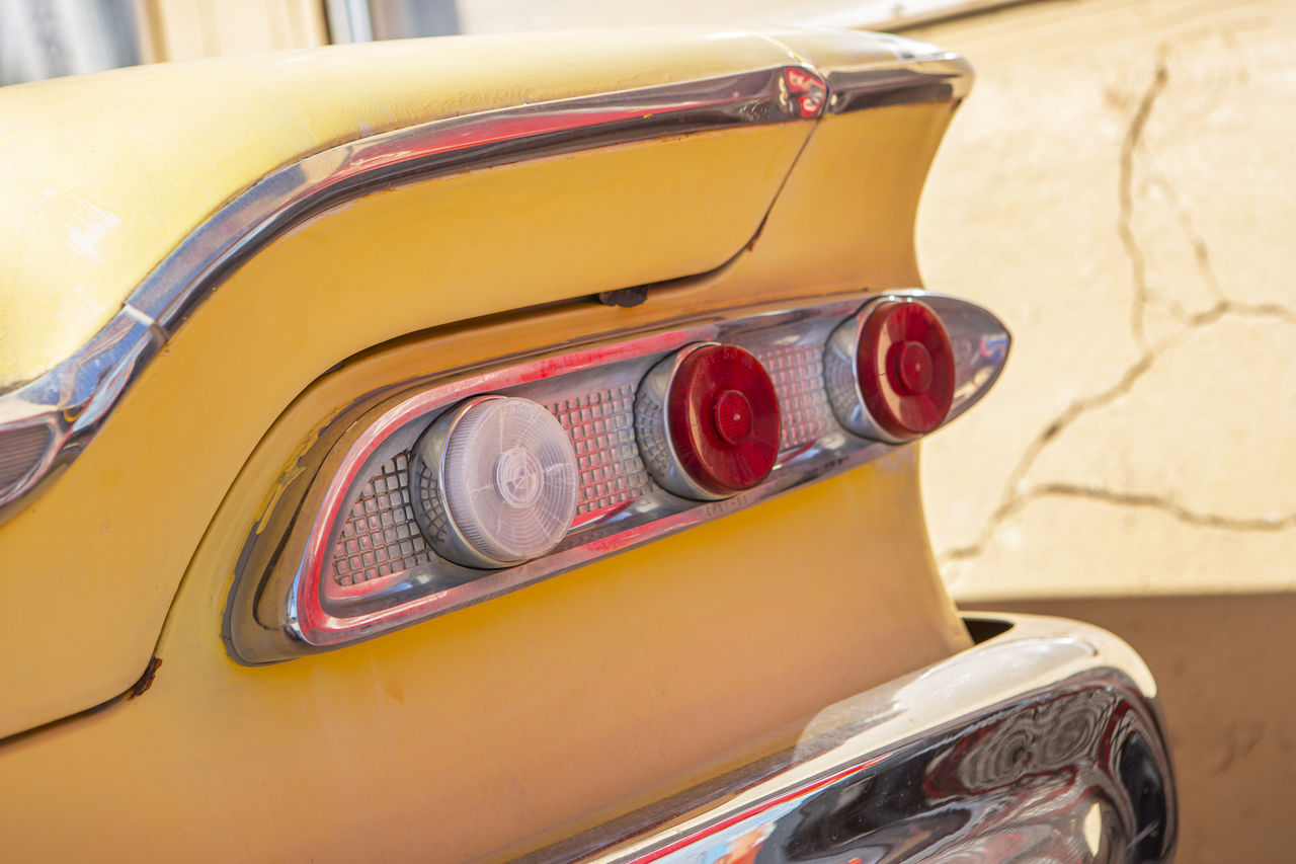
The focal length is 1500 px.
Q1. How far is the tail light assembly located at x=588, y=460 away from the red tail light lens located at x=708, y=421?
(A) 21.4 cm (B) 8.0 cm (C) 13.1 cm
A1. (B)

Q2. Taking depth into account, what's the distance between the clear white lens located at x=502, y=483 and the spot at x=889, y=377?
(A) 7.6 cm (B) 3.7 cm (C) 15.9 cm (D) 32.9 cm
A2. (D)

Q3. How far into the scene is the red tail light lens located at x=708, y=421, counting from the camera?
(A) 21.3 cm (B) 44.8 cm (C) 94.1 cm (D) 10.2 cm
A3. (C)

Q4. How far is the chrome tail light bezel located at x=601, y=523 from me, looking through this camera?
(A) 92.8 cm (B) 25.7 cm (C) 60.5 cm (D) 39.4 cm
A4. (A)

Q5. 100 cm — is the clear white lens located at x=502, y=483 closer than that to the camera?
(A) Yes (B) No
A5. (A)

